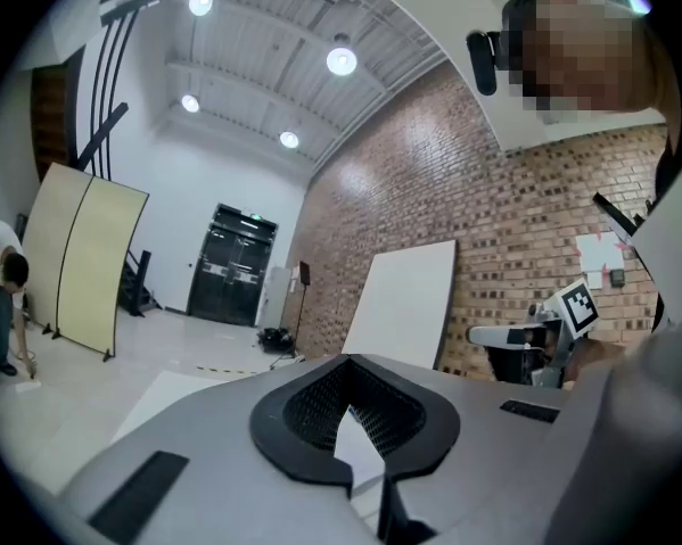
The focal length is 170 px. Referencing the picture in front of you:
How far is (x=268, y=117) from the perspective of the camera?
3.972 metres

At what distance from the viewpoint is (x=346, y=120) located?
3921 millimetres

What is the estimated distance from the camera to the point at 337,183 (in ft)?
11.656

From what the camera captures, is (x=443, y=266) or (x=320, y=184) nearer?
(x=443, y=266)

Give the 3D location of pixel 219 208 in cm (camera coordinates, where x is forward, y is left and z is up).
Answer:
(426.9, 357.6, 185.5)

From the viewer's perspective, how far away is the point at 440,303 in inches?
41.13

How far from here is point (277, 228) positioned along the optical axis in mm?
5237

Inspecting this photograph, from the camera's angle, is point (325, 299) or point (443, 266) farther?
point (325, 299)

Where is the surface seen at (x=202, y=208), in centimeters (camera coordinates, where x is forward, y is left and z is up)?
(395.2, 395.0, 179.2)

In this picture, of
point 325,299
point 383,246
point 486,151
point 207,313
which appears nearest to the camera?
point 486,151

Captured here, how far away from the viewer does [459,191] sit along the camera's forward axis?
4.053 ft

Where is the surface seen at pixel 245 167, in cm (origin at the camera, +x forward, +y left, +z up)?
(456.7, 306.1, 332.5)

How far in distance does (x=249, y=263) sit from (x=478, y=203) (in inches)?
210.46

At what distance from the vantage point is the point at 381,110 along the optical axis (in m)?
2.825

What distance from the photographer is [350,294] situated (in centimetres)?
217.1

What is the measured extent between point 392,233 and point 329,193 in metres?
2.518

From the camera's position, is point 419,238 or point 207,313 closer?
point 419,238

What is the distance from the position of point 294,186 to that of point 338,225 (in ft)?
12.432

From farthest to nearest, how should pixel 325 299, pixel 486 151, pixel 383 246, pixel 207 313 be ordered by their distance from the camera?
pixel 207 313 → pixel 325 299 → pixel 383 246 → pixel 486 151

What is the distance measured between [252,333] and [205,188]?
4349 mm

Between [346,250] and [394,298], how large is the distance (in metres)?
1.297

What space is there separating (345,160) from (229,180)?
359.4cm

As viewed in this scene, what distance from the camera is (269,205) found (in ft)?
16.675
